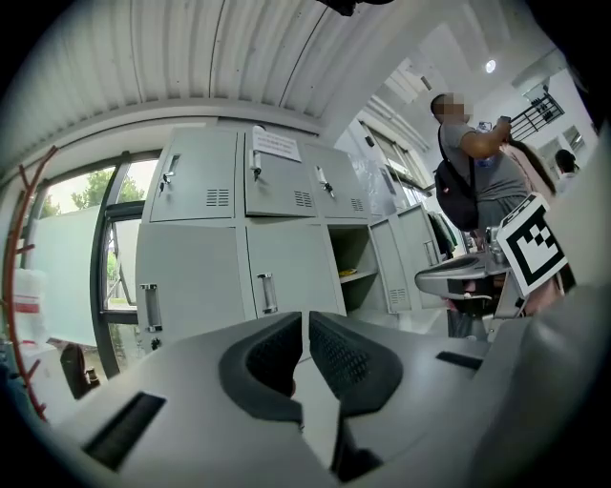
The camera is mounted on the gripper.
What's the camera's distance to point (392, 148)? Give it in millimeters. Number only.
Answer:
4122
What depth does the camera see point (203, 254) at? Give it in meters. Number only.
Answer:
0.328
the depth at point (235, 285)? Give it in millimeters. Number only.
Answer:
357
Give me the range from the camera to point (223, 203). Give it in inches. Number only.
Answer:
16.1
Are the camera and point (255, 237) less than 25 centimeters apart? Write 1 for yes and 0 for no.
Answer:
0
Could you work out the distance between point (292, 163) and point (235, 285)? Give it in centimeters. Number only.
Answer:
51.2
